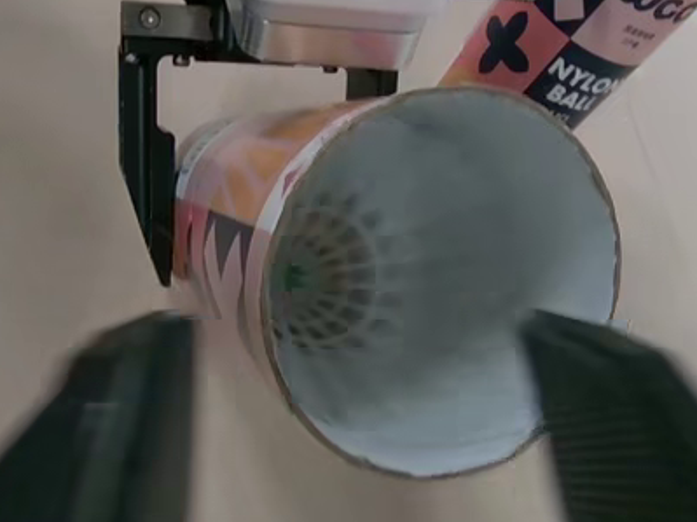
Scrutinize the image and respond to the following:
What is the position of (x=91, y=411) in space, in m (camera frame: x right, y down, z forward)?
(-0.026, 0.015, 0.066)

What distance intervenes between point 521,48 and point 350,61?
153 mm

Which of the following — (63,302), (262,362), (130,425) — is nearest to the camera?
(130,425)

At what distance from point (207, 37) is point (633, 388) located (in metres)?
0.140

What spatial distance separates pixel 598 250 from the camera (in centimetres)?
13.7

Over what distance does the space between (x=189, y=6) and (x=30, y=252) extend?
95 mm

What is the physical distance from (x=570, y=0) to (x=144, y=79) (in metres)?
0.165

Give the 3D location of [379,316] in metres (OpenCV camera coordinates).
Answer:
(0.008, 0.015, 0.181)

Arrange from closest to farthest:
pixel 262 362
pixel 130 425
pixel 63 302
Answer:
pixel 130 425 → pixel 262 362 → pixel 63 302

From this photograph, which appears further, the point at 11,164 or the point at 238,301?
the point at 11,164

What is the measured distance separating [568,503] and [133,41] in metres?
0.145

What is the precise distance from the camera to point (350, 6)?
0.429ft

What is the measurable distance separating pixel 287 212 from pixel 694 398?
0.063 m

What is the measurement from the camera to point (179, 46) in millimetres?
176

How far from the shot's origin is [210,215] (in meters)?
0.148

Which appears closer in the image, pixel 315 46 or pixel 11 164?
pixel 315 46

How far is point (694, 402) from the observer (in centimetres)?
7.6

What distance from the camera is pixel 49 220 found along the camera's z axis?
220 millimetres

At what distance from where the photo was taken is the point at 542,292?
0.148 m

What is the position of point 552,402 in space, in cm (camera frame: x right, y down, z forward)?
(2.8, 1.9, 9.5)

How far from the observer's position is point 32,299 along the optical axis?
8.00 inches

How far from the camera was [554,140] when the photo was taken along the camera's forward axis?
12.9cm
